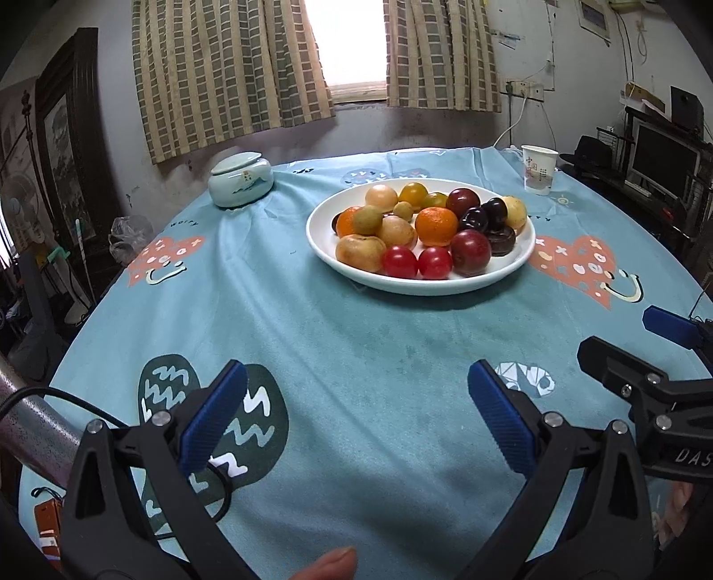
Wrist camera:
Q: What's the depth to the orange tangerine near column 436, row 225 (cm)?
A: 26.0 centimeters, roughly.
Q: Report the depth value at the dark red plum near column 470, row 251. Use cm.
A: Its depth is about 22.1 centimeters.
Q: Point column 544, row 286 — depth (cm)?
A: Roughly 22.6 centimeters from the viewpoint.
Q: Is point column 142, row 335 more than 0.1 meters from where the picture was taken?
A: yes
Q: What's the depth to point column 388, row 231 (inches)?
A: Depth: 10.0 inches.
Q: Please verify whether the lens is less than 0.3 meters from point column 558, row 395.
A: yes
